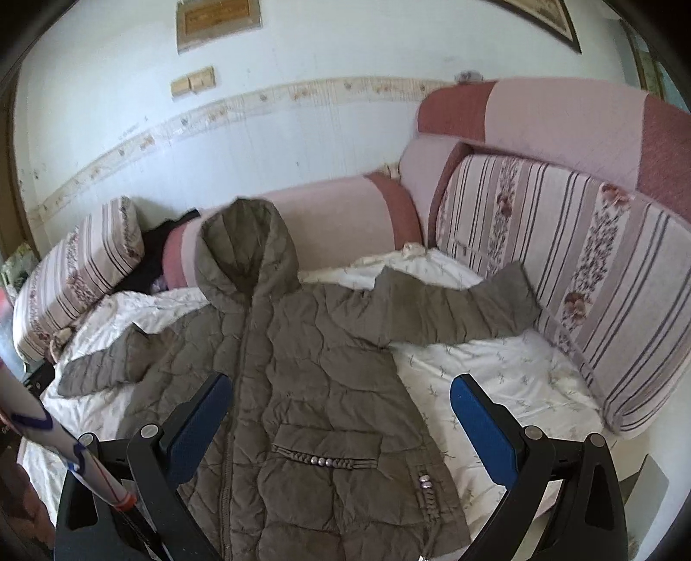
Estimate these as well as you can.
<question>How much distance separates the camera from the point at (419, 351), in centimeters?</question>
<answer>46.8</answer>
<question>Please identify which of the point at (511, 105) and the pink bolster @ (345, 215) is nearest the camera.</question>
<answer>point at (511, 105)</answer>
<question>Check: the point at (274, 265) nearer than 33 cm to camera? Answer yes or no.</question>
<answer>No</answer>
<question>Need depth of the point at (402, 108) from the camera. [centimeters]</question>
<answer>81.0</answer>
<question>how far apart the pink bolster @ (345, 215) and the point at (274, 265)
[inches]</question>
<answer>10.1</answer>
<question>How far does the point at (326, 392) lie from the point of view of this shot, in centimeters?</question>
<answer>39.0</answer>
